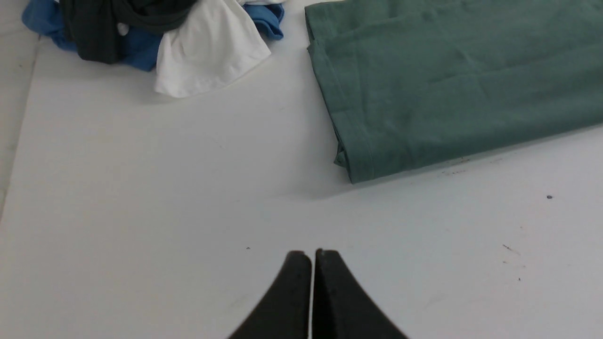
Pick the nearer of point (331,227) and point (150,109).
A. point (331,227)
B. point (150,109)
A
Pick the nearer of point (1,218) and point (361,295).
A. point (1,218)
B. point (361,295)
B
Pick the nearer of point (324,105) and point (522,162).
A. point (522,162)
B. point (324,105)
A
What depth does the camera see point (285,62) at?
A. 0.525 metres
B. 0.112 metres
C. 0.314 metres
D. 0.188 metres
A
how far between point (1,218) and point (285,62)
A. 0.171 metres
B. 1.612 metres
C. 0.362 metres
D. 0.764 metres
C
